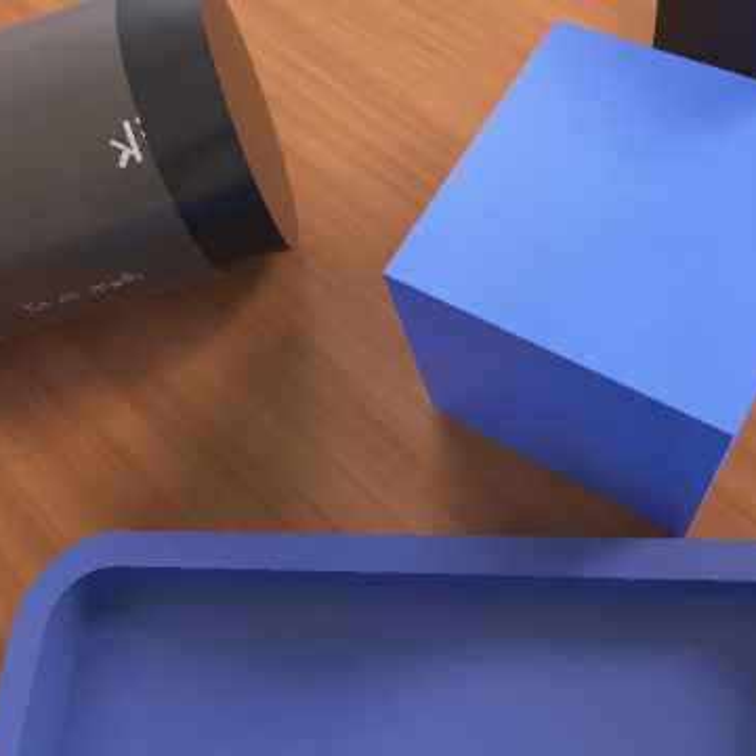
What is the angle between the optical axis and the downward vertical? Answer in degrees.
27°

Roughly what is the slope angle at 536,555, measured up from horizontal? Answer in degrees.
0°

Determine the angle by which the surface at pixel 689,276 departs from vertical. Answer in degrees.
90°

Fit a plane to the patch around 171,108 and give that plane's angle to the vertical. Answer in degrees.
55°

